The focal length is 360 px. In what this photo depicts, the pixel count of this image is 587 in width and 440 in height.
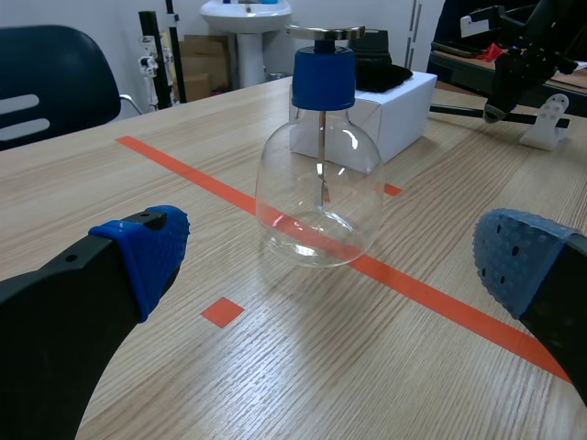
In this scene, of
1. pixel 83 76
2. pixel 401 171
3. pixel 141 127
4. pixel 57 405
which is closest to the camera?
pixel 57 405

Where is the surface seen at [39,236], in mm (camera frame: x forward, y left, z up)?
(287, 206, -8)

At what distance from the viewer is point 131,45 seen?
181.3cm

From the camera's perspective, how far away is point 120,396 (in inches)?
7.09

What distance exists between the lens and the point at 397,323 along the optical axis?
22.3cm

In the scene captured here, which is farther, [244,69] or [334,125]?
[244,69]

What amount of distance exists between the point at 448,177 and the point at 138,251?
36.7 centimetres

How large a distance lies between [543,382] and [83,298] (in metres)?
0.224

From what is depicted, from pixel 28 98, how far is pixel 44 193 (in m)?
0.626

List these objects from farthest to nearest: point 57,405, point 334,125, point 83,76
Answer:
point 83,76
point 334,125
point 57,405

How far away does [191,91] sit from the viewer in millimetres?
2192

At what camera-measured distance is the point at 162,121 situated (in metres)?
0.510

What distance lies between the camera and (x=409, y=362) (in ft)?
0.658

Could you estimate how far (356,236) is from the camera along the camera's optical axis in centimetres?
23.8

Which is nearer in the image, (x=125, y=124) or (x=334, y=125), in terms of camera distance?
(x=334, y=125)

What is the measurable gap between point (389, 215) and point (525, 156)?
0.241m

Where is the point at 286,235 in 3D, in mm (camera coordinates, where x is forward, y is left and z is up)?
(233, 6, -6)

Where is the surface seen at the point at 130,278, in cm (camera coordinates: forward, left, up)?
(8.5, 3.9, -1.2)

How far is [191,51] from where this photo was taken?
2265 millimetres

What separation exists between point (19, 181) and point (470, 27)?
543 millimetres

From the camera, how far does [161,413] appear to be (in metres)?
0.173

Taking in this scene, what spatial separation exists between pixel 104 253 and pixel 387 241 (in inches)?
9.58

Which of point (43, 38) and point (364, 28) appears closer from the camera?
point (364, 28)
